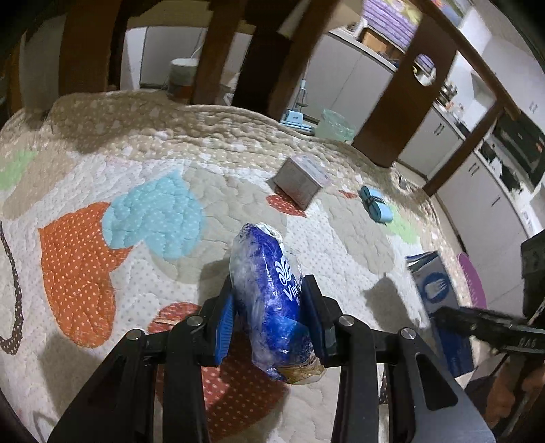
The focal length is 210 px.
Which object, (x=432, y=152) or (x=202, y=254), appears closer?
(x=202, y=254)

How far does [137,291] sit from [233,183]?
13.5 cm

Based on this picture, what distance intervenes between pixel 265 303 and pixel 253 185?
144 millimetres

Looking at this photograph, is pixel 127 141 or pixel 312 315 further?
pixel 127 141

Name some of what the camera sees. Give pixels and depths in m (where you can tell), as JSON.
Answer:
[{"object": "quilted mat", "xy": [143, 266], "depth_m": 0.123}, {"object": "pale green clear basket", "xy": [336, 126]}, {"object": "light blue packet", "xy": [376, 204], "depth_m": 0.255}]

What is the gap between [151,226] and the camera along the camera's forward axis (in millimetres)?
143

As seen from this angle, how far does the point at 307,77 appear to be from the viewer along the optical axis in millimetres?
1164

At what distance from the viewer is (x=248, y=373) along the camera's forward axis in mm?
106

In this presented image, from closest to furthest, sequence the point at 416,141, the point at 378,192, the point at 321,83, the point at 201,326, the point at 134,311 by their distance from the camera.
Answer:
the point at 201,326, the point at 134,311, the point at 378,192, the point at 321,83, the point at 416,141

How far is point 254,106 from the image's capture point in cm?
24.1

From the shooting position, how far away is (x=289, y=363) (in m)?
0.077

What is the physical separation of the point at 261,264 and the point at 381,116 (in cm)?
28.8

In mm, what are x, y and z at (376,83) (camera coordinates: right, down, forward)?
(789, -1076, 1161)

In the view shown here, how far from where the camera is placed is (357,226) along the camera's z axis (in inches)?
9.18

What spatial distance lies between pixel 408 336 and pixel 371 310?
120 mm

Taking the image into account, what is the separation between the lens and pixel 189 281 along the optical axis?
5.08 inches

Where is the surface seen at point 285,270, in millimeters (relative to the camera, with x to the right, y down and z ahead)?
(7, 22, 105)

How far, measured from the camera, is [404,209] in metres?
0.316
